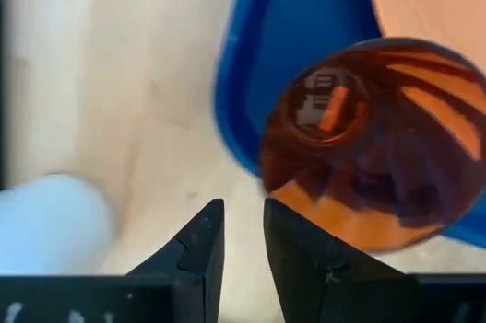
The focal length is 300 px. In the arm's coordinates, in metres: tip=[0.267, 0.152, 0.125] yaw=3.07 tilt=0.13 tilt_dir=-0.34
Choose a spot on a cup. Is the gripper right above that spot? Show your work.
Cup: at (378, 149)
Spot straight below the gripper: (257, 132)
Error right in the picture ≈ 0.050 m
Error up in the picture ≈ 0.019 m, after correcting for the viewing angle (in raw pixels, the point is below the landing spot)
Picture right, in the arm's axes = (cos(yaw), sin(yaw)) = (cos(3.07), sin(3.07)) = (-0.997, 0.072)
Picture up, in the arm's axes = (-sin(yaw), cos(yaw)) = (-0.072, -0.997)
Move = error right × picture right + error up × picture up = 0.050 × (-0.997, 0.072) + 0.019 × (-0.072, -0.997) = (-0.051, -0.015) m
Goal = tip + move = (0.267, 0.152) + (-0.051, -0.015) = (0.216, 0.137) m
Distance to move = √((-0.051)² + (-0.015)²) = 0.053 m
Lined up (within 0.02 m)? 0.053 ≥ 0.02, so no
